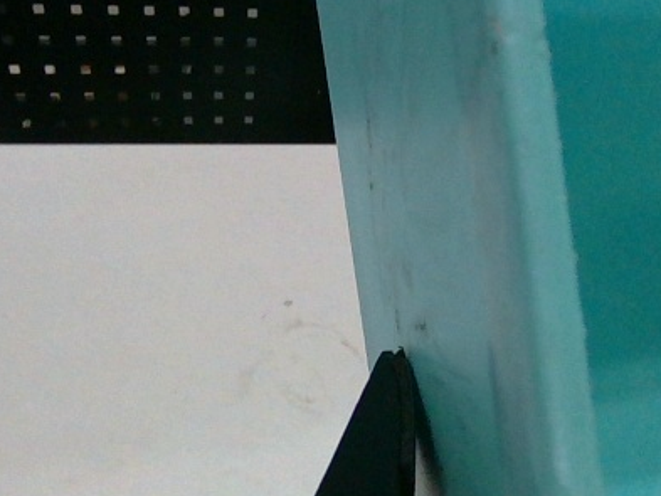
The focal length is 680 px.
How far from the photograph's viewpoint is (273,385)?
335mm

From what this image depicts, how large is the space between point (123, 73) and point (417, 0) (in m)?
0.616

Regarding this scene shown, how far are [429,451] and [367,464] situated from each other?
0.052 feet

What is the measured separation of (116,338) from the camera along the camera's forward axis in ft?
1.142

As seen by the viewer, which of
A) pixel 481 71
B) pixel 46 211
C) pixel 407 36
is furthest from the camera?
pixel 46 211

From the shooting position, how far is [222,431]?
0.317 meters

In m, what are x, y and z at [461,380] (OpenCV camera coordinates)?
(0.014, 0.014, 0.073)

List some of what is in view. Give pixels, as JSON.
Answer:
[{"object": "faint ring-shaped stain", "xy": [288, 358]}]

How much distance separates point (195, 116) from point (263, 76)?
0.243ft

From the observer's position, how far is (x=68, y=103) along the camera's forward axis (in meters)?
0.639

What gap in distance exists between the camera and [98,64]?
0.636 m

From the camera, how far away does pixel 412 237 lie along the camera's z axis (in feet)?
0.297

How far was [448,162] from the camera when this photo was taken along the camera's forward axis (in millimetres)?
70

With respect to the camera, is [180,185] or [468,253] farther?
[180,185]

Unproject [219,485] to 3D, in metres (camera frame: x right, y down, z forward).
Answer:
(-0.048, 0.103, 0.301)

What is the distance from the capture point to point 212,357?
1.131ft

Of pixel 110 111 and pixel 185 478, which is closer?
pixel 185 478

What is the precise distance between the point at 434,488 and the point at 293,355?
262mm
